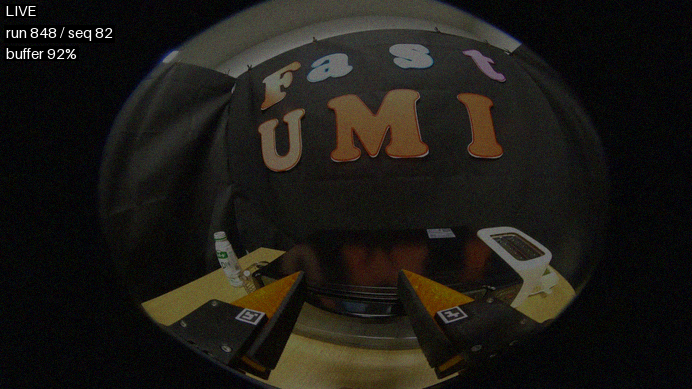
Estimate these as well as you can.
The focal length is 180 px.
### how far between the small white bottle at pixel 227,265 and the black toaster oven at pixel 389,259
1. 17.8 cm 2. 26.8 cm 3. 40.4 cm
3

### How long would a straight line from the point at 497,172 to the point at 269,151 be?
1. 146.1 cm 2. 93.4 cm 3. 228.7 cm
2

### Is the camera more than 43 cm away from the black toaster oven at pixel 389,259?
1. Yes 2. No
2

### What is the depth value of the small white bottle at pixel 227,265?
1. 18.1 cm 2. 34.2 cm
2

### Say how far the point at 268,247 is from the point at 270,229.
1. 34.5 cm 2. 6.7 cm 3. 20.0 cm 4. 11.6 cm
4

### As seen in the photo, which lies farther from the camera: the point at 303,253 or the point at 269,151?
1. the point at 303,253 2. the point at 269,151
2

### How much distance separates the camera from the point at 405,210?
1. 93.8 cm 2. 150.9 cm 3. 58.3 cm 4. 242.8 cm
3

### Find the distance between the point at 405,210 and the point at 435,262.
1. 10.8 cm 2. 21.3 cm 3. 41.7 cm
3

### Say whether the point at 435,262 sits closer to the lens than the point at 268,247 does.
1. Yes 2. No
1

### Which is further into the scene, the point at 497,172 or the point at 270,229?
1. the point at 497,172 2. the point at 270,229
2

